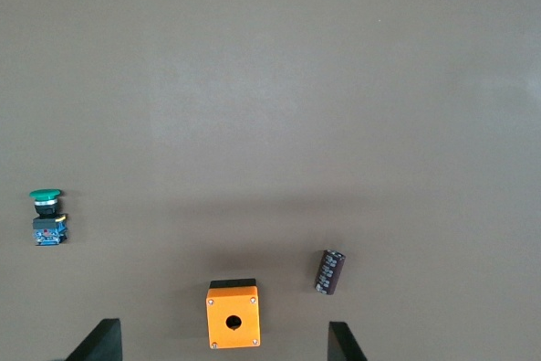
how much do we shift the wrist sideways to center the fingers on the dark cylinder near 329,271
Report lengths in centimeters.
right: 13.0
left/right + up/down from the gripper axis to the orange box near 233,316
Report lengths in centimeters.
left: 1.2 / down: 14.6
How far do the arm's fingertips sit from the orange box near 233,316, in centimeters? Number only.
36.4
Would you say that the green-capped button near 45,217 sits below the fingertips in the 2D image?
no
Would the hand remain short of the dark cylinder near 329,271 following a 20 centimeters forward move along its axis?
yes
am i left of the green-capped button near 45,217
no
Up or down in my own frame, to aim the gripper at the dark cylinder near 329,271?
down
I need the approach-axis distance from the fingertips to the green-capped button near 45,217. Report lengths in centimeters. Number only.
34.2
